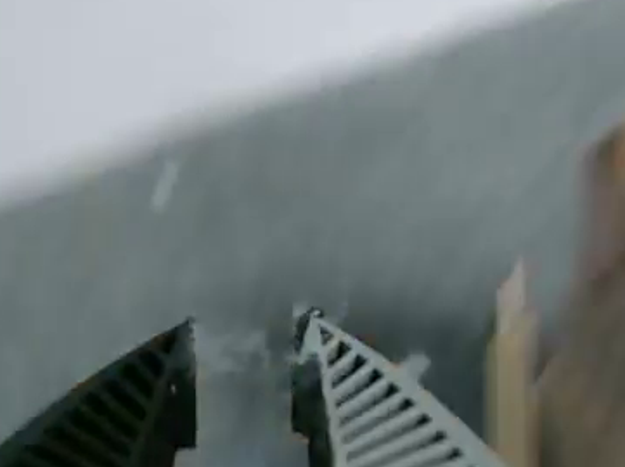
Operator: Give the depth of point (x=127, y=140) relative to the camera. I need it in cm. Answer in JSON.
Robot: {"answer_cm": 47.4}
Operator: I'd like the distance from the camera to point (x=393, y=159). I need it in cm. Answer in JSON.
Robot: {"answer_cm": 44.3}
Operator: For point (x=506, y=196) and point (x=208, y=422), which is farther from the camera? Answer in JSON.
Robot: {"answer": "point (x=506, y=196)"}
Operator: What's the depth of point (x=144, y=144) in this frame (cm)? Answer in JSON.
Robot: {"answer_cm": 47.1}
Operator: If you stretched a string from point (x=572, y=121) straight to point (x=393, y=159), how long would it be (cm)? Answer in JSON.
Robot: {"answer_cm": 10.0}
